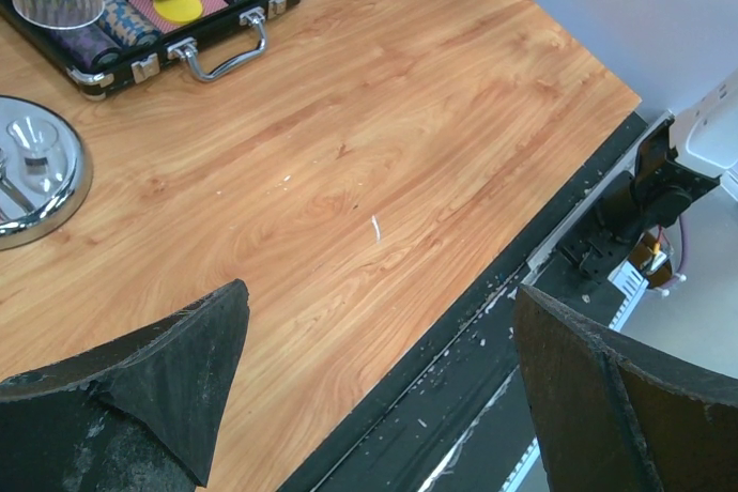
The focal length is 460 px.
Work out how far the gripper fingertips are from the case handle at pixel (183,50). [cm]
The straight-line distance between the gripper tips and the case handle at pixel (183,50) is 43.4 cm.
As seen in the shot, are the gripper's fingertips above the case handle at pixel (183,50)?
No.
